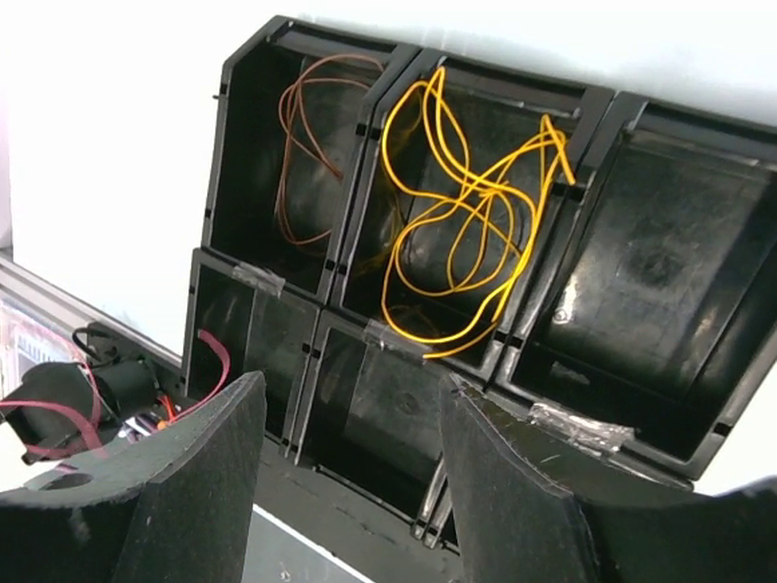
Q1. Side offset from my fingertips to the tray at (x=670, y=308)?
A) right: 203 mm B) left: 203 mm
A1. A

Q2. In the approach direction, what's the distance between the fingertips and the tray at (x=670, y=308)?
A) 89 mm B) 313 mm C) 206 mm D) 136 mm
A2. D

